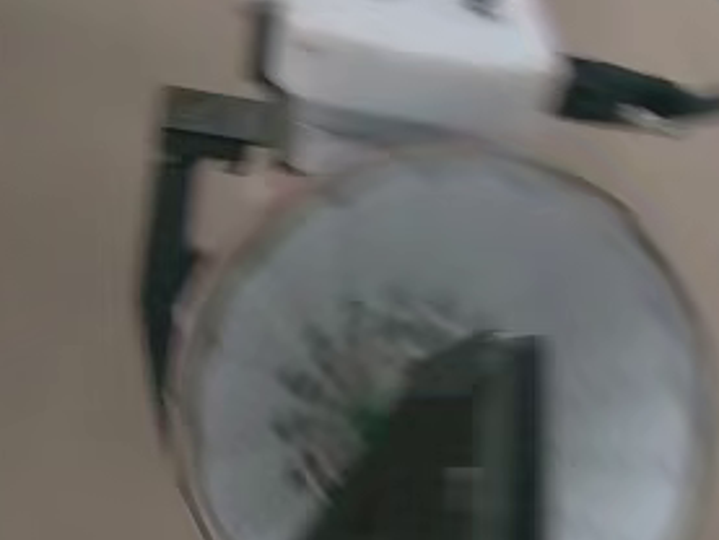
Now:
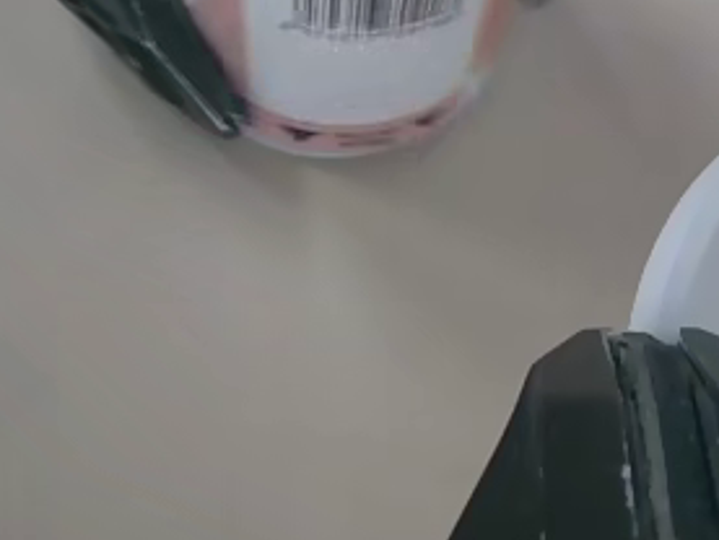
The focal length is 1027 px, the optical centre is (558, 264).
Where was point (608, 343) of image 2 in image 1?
on the gripper
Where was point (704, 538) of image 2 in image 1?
on the gripper
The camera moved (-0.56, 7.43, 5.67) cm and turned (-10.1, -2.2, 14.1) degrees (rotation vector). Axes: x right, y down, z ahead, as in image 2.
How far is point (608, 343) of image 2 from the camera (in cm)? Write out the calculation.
Match in image 1: it moves with the camera, so can't triangulate
Estimated depth ≈ 8.4 cm
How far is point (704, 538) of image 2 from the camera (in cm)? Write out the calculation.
Match in image 1: it moves with the camera, so can't triangulate
Estimated depth ≈ 6.4 cm
